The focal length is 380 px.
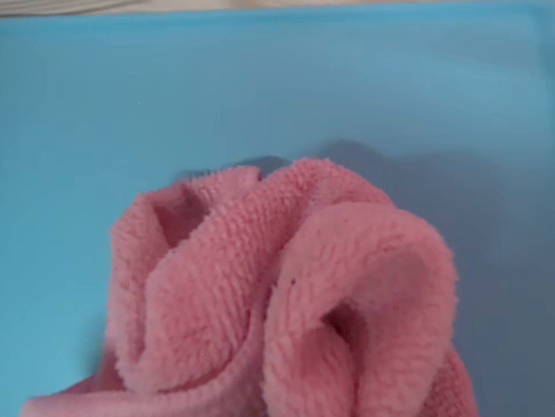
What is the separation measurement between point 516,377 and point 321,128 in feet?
0.32

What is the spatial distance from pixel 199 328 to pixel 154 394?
0.01 metres

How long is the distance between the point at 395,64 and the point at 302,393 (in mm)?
105

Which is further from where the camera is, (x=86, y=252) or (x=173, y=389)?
(x=86, y=252)

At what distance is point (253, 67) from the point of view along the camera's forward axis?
0.13m

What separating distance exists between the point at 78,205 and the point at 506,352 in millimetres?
141

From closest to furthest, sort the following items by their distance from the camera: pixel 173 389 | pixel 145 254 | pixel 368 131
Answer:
pixel 173 389 → pixel 145 254 → pixel 368 131

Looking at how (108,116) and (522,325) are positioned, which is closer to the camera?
(522,325)

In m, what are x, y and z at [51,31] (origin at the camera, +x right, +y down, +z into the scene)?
(-0.075, -0.056, 0.145)

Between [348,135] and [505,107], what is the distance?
0.181 ft

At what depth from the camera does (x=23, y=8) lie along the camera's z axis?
14.8 cm

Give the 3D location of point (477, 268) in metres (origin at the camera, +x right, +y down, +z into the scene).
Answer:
(0.064, 0.018, 0.113)

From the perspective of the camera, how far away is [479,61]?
4.91 inches

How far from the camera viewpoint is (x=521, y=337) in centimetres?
10.8

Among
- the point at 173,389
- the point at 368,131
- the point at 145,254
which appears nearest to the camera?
the point at 173,389

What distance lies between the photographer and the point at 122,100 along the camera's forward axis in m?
0.14

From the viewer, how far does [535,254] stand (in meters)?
0.11

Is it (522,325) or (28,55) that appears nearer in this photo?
(522,325)

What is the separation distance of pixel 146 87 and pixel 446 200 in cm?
10.6

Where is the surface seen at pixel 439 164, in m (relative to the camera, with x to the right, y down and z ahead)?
(0.054, -0.014, 0.120)

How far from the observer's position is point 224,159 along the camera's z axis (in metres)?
0.13

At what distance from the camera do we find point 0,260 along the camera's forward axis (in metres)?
0.13

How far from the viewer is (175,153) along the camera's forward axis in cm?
13.2
